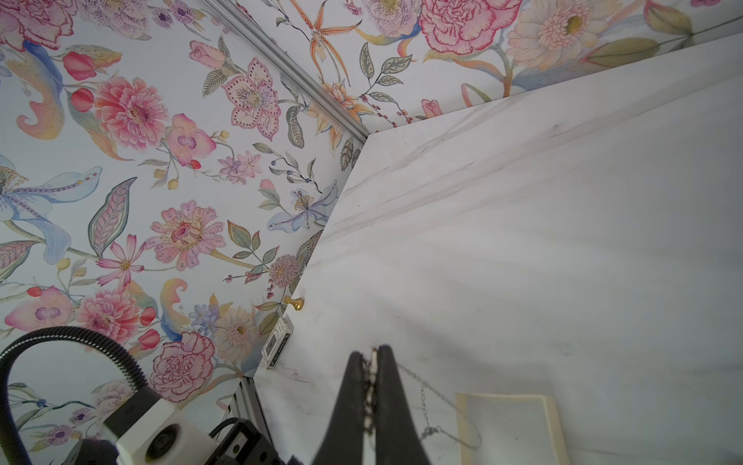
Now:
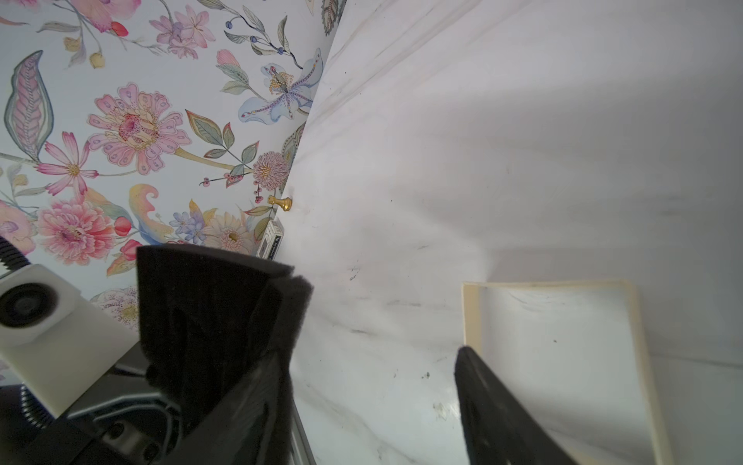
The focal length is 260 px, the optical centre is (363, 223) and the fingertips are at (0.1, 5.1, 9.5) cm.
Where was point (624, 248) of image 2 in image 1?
[545, 374]
